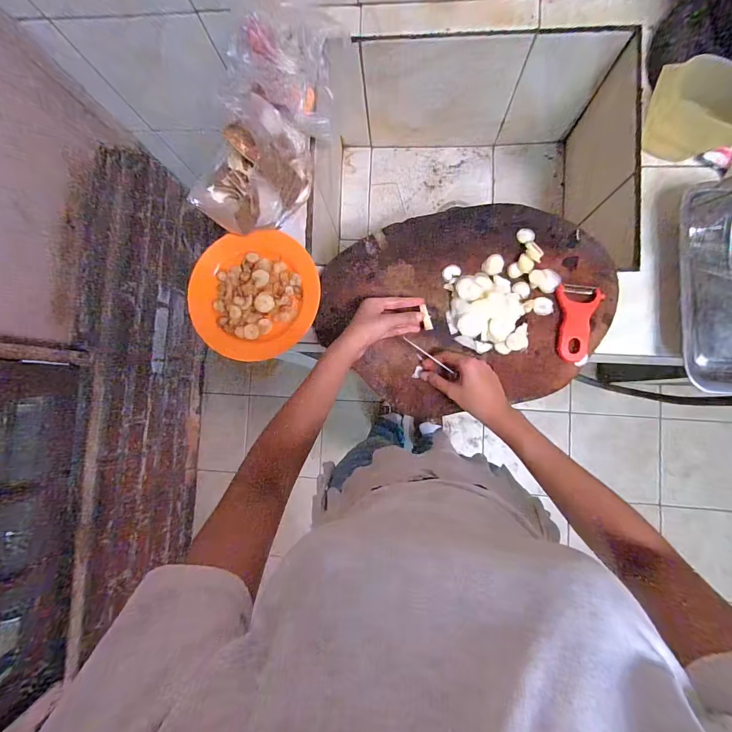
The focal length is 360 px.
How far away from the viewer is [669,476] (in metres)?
1.259

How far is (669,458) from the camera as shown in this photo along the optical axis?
1.241 meters

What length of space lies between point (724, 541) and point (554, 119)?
142.5 centimetres

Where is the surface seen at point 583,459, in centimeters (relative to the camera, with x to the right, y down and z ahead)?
(75.6, 32.4, 126.3)

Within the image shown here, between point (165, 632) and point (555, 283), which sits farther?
point (555, 283)

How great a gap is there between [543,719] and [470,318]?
0.453 metres

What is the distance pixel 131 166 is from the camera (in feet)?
3.344

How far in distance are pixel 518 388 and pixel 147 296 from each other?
3.434 ft

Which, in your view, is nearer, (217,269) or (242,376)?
(217,269)

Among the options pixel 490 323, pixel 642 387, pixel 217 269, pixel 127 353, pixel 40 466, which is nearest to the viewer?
pixel 490 323

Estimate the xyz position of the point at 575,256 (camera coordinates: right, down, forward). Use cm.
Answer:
(31.4, -16.4, 54.3)

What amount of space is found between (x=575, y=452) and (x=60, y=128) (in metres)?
1.757

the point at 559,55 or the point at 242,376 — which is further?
the point at 242,376

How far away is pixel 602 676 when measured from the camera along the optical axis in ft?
0.534

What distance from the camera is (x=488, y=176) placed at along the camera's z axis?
869mm

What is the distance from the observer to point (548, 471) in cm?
42.1

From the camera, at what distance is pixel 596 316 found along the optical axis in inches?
20.76

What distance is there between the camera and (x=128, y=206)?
1.007 m

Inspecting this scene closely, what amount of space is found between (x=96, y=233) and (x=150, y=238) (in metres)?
0.154

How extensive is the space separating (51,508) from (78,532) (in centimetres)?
9.1

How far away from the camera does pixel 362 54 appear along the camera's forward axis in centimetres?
66.2

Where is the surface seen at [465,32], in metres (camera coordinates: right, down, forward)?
(0.168, -0.563, 0.612)

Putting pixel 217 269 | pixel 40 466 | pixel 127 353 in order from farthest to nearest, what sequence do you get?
pixel 127 353
pixel 40 466
pixel 217 269
